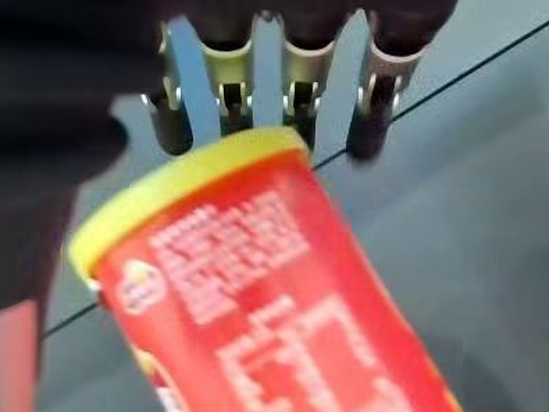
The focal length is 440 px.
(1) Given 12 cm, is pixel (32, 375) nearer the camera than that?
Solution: yes
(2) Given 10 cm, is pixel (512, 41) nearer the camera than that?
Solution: no
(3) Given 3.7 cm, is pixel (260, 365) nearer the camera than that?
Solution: no
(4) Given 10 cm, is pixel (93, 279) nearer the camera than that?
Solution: yes
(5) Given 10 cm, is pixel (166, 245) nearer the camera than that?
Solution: yes
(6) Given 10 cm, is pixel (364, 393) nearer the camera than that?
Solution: yes
